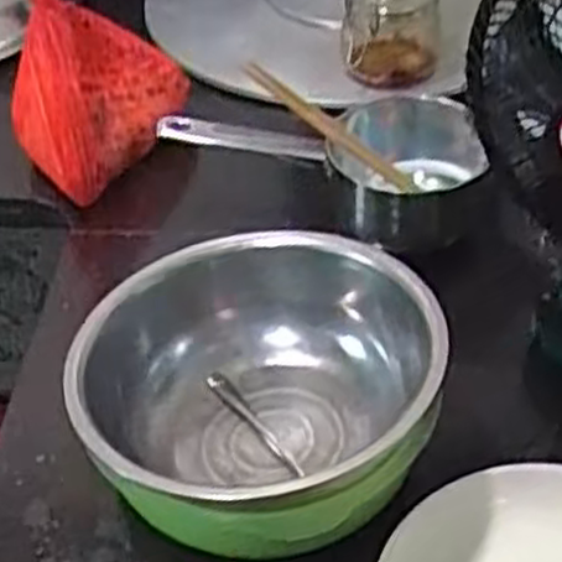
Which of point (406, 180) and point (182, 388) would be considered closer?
point (182, 388)

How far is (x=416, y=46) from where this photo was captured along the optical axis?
96.4cm

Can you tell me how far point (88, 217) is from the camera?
0.889m

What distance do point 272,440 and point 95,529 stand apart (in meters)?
0.132

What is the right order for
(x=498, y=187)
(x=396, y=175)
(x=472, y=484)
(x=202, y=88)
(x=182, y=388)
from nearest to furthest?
(x=472, y=484), (x=182, y=388), (x=498, y=187), (x=396, y=175), (x=202, y=88)

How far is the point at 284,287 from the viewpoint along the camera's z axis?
0.691m

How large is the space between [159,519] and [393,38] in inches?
22.17

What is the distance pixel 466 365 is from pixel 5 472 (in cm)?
35.7

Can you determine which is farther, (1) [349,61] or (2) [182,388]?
(1) [349,61]

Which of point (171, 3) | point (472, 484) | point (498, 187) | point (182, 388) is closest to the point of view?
point (472, 484)

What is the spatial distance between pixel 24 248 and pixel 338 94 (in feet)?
1.151

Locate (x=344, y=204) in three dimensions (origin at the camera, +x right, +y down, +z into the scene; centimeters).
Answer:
(5.1, -6.0, 79.0)

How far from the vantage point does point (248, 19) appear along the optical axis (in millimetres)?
1104

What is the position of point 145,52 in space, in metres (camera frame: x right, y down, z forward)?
(-0.121, -0.204, 0.898)

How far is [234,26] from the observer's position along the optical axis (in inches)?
43.72

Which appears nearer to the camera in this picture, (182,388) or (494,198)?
(182,388)

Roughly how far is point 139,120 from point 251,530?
0.475 m

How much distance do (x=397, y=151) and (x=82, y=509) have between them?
1.409ft

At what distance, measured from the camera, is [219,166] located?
0.826 metres

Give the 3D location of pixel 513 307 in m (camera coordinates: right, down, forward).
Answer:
(0.179, 0.021, 0.758)

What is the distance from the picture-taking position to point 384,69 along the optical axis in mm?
980

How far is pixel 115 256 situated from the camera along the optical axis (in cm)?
88.0

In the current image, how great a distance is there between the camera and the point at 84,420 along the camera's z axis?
0.591 m
